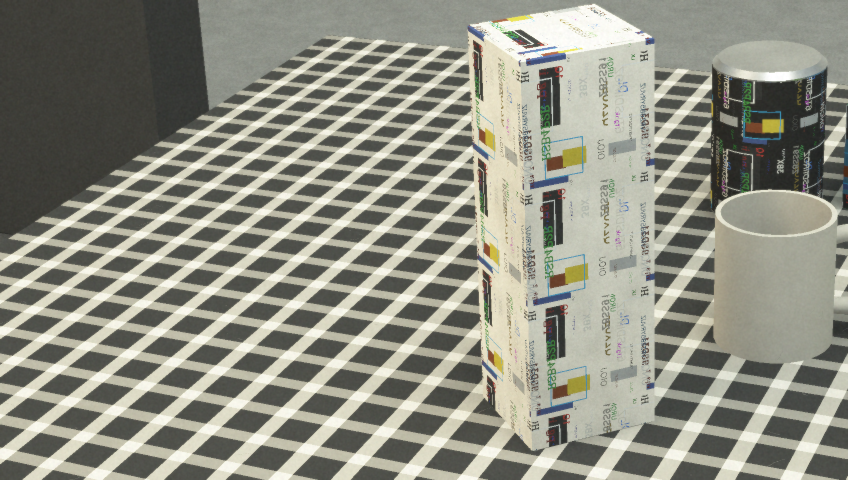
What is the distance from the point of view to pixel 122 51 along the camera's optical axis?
2905 mm

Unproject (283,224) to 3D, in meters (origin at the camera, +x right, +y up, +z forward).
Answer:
(-0.097, 0.011, 1.270)

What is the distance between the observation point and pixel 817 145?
1204mm

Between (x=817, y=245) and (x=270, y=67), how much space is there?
2.97 m

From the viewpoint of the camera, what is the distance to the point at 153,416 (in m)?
1.03

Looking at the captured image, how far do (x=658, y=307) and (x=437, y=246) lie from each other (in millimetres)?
170

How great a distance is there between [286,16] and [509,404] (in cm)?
333.6

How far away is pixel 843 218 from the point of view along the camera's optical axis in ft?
4.04

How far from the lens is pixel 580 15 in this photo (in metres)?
0.95

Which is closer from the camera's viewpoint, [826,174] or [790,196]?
[790,196]

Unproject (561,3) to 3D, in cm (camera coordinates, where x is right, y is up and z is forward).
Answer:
(31.5, 54.2, 424.0)

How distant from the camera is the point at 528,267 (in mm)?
932

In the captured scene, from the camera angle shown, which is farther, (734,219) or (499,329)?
(734,219)

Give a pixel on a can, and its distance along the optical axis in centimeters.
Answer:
(767, 119), 118.3 centimeters

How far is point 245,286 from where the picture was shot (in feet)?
3.88

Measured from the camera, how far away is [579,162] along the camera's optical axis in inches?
36.22

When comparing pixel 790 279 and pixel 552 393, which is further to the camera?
pixel 790 279

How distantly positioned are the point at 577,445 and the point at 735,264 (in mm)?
146
